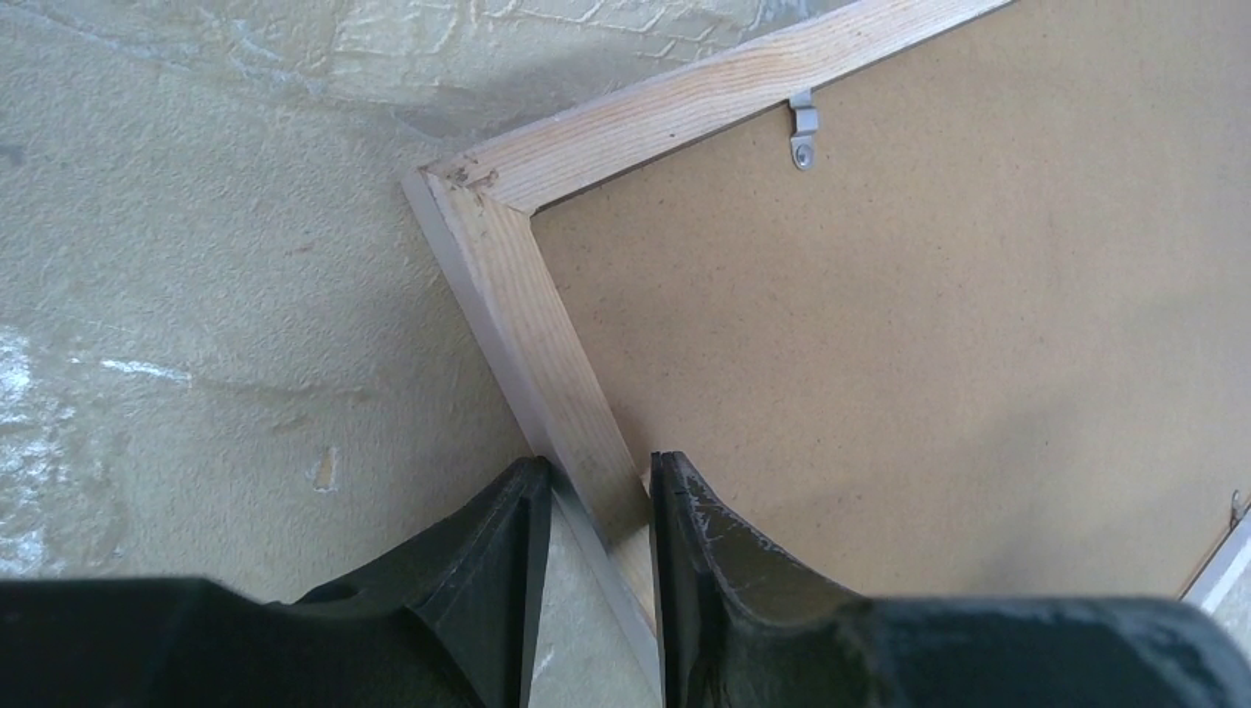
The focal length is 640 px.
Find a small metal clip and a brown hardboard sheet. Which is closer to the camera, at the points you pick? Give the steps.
Small metal clip: pixel (801, 102), depth ~ 17.6 cm
Brown hardboard sheet: pixel (922, 331), depth ~ 21.6 cm
Comparison: 17.6 < 21.6
Closer to the camera: small metal clip
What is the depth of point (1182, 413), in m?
0.318
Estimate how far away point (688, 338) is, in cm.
17.1
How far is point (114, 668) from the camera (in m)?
0.031
